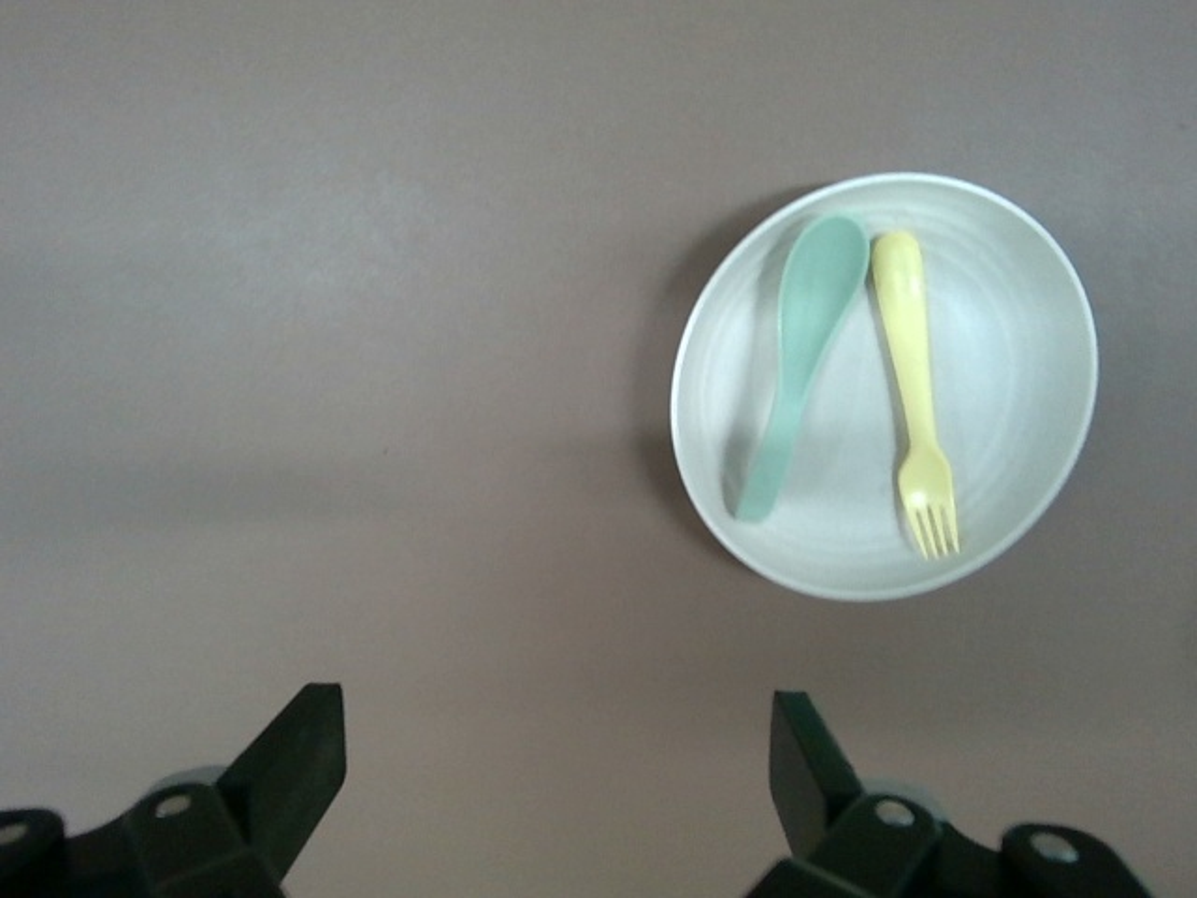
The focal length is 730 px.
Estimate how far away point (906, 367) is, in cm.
34.6
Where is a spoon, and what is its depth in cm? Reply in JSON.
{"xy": [829, 257], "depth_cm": 32.4}
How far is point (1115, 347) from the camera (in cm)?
35.7
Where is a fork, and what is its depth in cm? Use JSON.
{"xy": [924, 476], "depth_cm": 36.2}
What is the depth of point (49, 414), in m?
0.35
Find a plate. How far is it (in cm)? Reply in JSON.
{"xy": [1007, 307], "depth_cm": 34.6}
